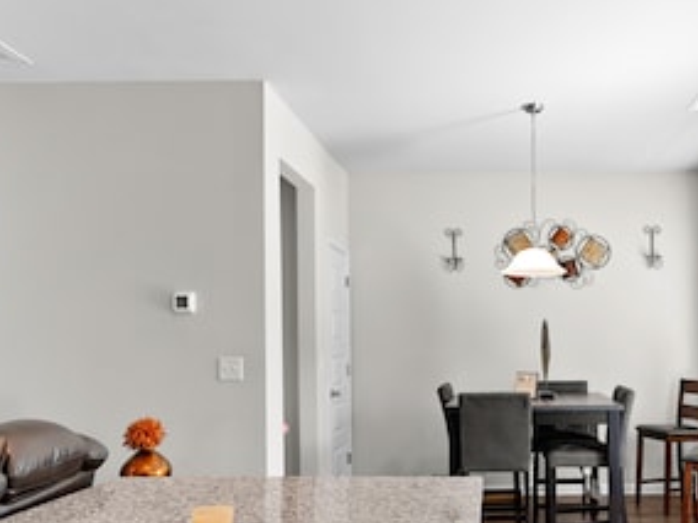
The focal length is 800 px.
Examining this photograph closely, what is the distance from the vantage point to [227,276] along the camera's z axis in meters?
4.12

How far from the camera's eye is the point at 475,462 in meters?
4.40

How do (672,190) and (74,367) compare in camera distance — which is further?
(672,190)

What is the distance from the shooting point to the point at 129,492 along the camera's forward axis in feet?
6.16

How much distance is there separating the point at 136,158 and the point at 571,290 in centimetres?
326

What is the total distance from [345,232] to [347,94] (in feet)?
6.38

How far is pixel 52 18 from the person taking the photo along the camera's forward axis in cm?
356

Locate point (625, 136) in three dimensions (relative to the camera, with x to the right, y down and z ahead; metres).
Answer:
(1.76, -0.80, 4.93)

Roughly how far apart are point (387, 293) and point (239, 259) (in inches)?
88.6

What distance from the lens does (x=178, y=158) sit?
4214mm

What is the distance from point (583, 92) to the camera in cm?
415

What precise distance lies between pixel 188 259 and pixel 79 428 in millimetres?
996

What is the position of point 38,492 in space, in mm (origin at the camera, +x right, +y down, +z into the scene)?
(-678, 521, 1880)

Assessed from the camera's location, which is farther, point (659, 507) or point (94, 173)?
point (659, 507)

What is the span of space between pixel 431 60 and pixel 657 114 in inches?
59.3

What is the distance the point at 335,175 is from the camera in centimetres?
594

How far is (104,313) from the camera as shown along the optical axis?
4218 millimetres

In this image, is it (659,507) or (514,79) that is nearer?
(514,79)

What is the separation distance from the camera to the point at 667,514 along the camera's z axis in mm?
5036

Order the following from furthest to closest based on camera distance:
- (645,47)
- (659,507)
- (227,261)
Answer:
(659,507)
(227,261)
(645,47)

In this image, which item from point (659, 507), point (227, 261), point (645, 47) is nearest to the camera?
point (645, 47)

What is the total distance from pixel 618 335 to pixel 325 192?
243 cm

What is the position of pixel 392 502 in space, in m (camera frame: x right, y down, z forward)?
(0.09, 0.51, 1.65)
